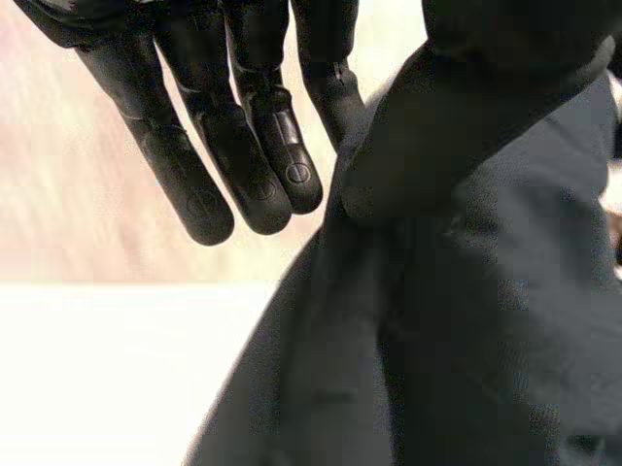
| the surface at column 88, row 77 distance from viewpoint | 0.587 metres |
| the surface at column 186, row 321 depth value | 0.643 metres |
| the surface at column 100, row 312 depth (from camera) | 0.602 metres |
